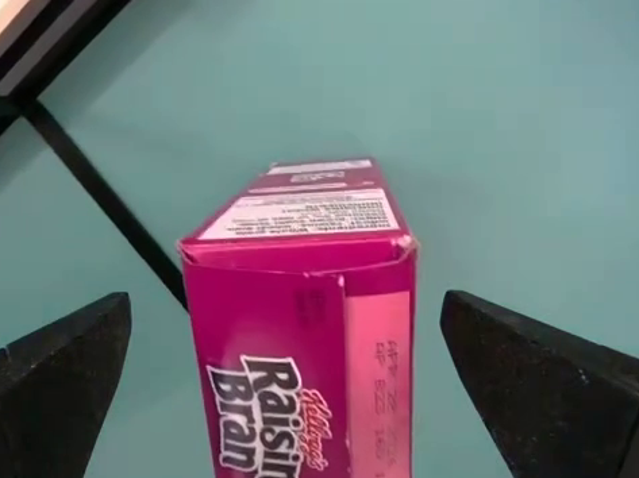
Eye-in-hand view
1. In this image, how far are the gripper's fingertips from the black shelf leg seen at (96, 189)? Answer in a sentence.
From the end effector fingertips to the black shelf leg seen at (96, 189) it is 15.9 centimetres.
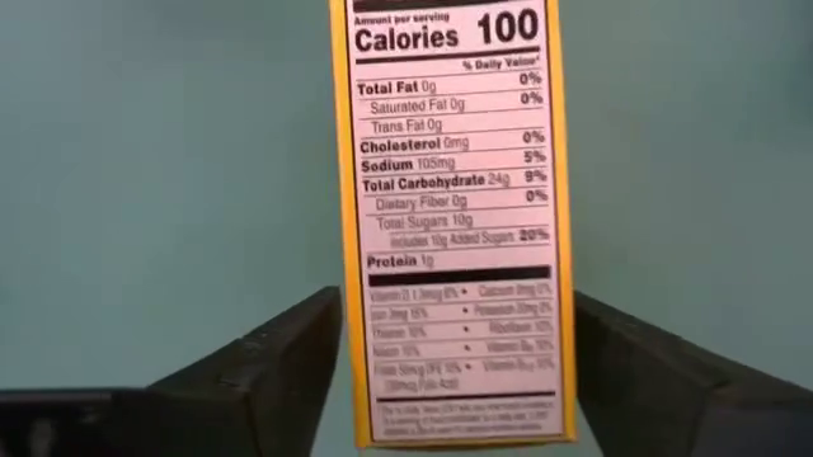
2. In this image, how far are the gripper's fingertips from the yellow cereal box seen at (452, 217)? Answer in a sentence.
From the end effector fingertips to the yellow cereal box seen at (452, 217) it is 3.4 centimetres.
